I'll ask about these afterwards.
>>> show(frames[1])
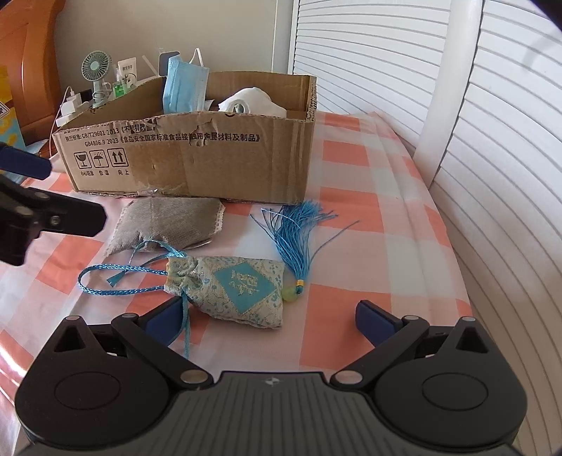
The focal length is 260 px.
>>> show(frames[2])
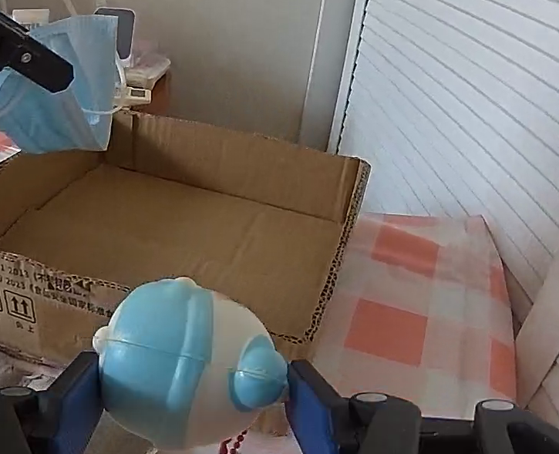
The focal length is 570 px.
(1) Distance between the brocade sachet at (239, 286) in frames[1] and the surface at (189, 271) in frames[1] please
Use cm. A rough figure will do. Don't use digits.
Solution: Three centimetres.
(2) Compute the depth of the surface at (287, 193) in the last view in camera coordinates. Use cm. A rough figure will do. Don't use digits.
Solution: Fifty centimetres.
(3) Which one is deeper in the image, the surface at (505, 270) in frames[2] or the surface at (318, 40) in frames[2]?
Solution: The surface at (318, 40) in frames[2].
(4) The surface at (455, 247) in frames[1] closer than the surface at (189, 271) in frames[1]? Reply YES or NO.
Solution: NO.
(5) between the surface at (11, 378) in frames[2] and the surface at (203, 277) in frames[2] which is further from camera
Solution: The surface at (203, 277) in frames[2].
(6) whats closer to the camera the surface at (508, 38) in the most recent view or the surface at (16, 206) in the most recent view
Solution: The surface at (16, 206) in the most recent view.
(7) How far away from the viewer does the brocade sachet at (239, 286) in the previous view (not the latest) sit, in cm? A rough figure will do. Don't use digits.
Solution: Fourteen centimetres.
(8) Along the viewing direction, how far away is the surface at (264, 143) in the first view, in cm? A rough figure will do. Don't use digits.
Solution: Seventeen centimetres.
